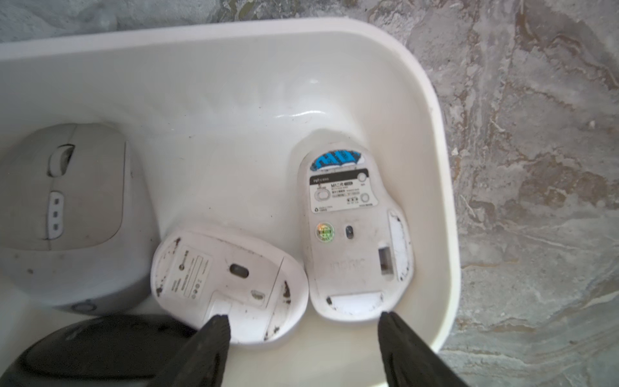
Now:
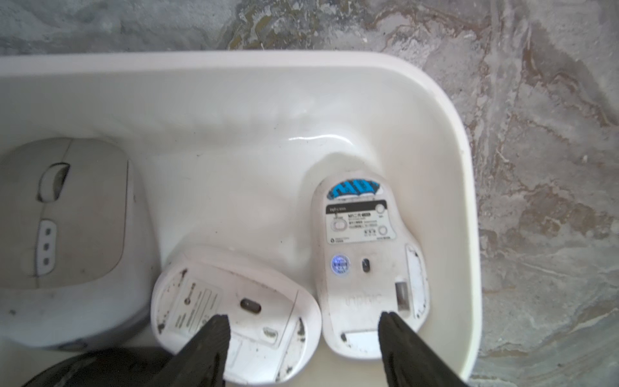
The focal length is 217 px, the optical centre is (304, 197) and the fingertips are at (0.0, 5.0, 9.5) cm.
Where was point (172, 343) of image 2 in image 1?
[169, 304]
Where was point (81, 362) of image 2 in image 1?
[91, 322]
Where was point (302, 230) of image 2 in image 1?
[289, 202]
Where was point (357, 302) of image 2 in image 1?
[341, 266]
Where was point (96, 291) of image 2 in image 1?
[100, 255]
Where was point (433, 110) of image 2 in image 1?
[402, 72]
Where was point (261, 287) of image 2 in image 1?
[248, 252]
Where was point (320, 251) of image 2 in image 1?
[305, 220]
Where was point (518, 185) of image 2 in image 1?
[516, 155]
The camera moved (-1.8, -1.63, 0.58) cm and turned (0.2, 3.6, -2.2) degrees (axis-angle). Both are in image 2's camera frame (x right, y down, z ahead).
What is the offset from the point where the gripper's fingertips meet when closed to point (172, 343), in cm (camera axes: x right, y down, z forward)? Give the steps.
In image 1: (169, 304)
Lens distortion: small
With the camera's turn undone = (169, 304) rotated by (-0.2, -3.6, 2.2) degrees = (145, 304)
Disparity in y = 304 - 343 = -39 px
Pixels from centre = 304 - 197 = 107 px
Depth = (focal length · move down - pixels from centre · move ahead) / disparity = (217 · (-1.63) - 107 · 0.58) / (-39) = (-353.71 - 62.06) / (-39) = -415.77 / (-39) = 10.7 cm
Right of the camera ≈ -6.5 cm
Down from the camera ≈ 6.7 cm
Offset = (right, down, depth) - fingertips = (-6.5, 6.7, 10.7) - (0.0, 5.0, 9.5) = (-6.5, 1.7, 1.2) cm
If I closed now, would that point be between the fingertips? no
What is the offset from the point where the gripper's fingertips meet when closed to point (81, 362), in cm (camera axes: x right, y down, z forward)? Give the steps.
In image 1: (91, 322)
Lens distortion: small
With the camera's turn undone = (91, 322) rotated by (-0.2, -3.6, 2.2) degrees = (57, 323)
Disparity in y = 323 - 362 = -39 px
Pixels from centre = 323 - 197 = 126 px
Depth = (focal length · move down - pixels from centre · move ahead) / disparity = (217 · (-1.63) - 126 · 0.58) / (-39) = (-353.71 - 73.08) / (-39) = -426.79 / (-39) = 10.9 cm
Right of the camera ≈ -11.2 cm
Down from the camera ≈ 7.8 cm
Offset = (right, down, depth) - fingertips = (-11.2, 7.8, 10.9) - (0.0, 5.0, 9.5) = (-11.2, 2.8, 1.4) cm
If I closed now, would that point be between the fingertips? no
